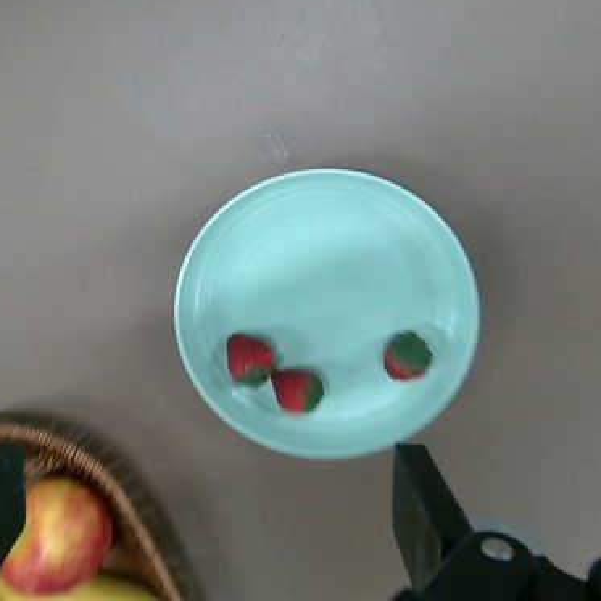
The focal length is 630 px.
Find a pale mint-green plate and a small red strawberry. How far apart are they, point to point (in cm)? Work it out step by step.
Pale mint-green plate: at (326, 261), depth ≈ 42.1 cm
Small red strawberry: at (408, 355), depth ≈ 40.5 cm
Gap in the image plane ≈ 7.9 cm
Depth gap = 42.1 - 40.5 = 1.6 cm
Straight-line distance = sqrt(gap in the image plane^2 + depth gap^2) = sqrt(7.9^2 + 1.6^2) = 8.1 cm
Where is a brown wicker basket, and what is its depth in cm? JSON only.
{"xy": [145, 556], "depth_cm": 45.5}
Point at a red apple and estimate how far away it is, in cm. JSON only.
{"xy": [60, 551], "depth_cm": 40.2}
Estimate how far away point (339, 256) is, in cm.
41.9
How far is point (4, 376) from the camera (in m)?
0.46
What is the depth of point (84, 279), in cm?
44.3
